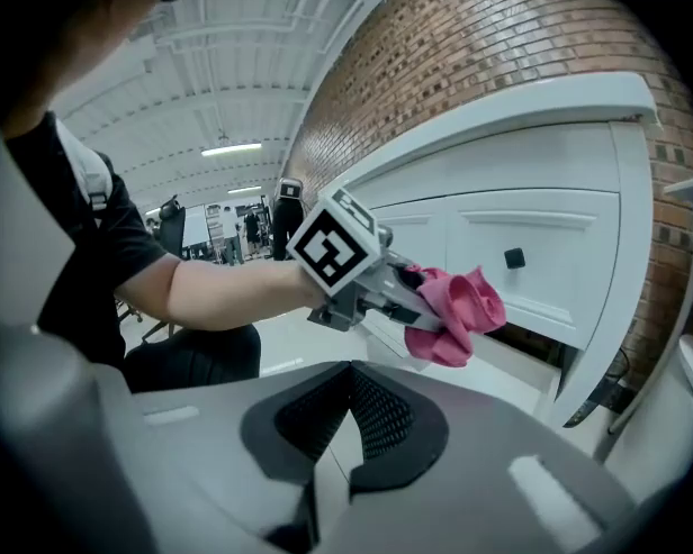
Determine whether pixel (312,241) or pixel (470,166) is closer to the camera.
=> pixel (312,241)
Determine whether pixel (331,126) or pixel (465,228) is closer to the camera.
=> pixel (465,228)
Determine whether pixel (294,169) or pixel (394,184) is closer to the camera.
=> pixel (394,184)
Find the depth of pixel (424,299). Give it in cm. A rough figure will do. Write numbers in words.
=> seventeen centimetres
What's the as-the-crow-flies distance from pixel (312,241) to pixel (331,126)? Give it in cm. A rough figure will do. Write numbers in words.
=> two hundred seventeen centimetres
